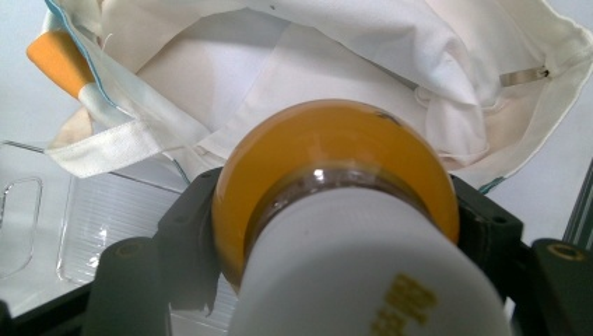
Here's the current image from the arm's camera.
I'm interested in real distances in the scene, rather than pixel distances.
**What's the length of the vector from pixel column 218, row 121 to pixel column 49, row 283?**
~24.8 centimetres

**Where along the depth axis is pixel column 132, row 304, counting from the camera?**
~6.1 centimetres

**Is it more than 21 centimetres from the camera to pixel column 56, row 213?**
yep

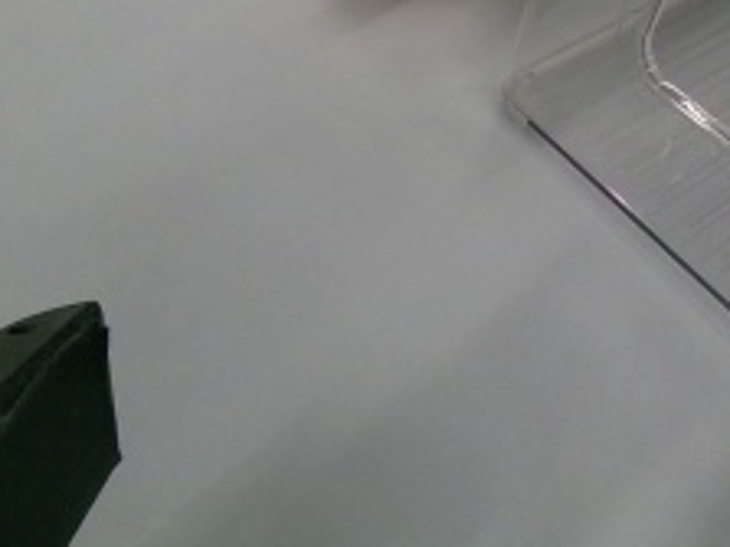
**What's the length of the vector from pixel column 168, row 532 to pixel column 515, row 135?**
~12.4 centimetres

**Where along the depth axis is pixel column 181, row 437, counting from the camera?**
~13.7 centimetres

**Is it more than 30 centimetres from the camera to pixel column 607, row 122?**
nope

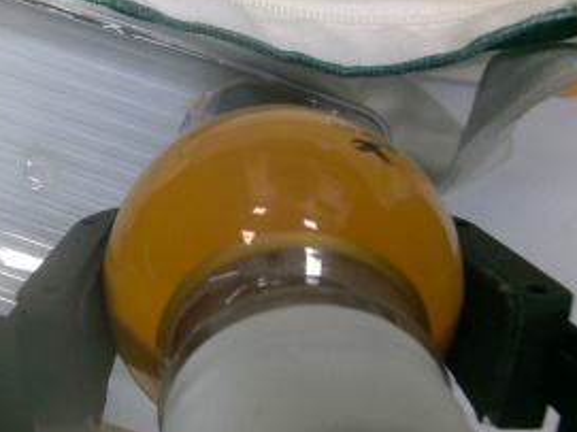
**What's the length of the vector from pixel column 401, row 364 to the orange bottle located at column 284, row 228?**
~2.7 centimetres

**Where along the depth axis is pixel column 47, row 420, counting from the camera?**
~7.2 centimetres

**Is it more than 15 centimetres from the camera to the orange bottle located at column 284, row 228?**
nope

